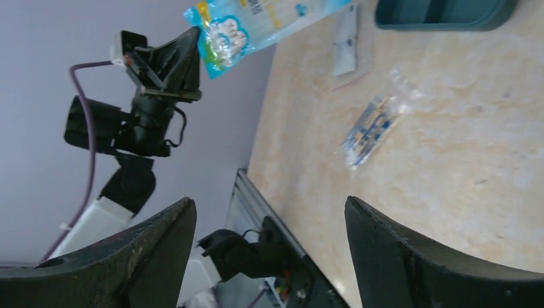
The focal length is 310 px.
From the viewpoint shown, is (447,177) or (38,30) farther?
(38,30)

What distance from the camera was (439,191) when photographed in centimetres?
31.4

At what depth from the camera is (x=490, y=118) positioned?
276 millimetres

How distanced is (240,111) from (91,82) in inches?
12.41

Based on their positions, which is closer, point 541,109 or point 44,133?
point 541,109

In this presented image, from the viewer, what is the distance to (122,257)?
78 mm

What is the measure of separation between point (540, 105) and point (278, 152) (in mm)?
446

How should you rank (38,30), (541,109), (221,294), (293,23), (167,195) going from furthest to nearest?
(221,294) > (167,195) > (38,30) > (293,23) > (541,109)

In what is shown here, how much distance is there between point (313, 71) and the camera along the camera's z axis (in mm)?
543

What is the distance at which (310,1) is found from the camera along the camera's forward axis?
344 mm

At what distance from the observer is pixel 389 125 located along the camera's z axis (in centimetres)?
37.6

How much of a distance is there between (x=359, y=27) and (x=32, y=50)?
1.860 ft

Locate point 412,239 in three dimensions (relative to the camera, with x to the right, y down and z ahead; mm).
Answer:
(42, 26, 91)

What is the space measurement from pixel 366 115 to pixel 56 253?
17.37 inches

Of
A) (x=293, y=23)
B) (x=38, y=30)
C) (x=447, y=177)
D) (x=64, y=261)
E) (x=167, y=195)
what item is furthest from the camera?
(x=167, y=195)

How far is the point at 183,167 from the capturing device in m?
0.76

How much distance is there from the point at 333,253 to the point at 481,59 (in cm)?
31.1

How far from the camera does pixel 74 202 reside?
2.239 ft

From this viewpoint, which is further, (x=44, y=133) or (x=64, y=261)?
(x=44, y=133)

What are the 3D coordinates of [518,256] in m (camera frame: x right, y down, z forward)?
(0.204, 0.084, 0.246)

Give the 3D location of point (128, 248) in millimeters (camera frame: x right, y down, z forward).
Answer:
(-39, 26, 83)

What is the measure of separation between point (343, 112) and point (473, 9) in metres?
0.20

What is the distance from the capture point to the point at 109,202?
0.42 metres
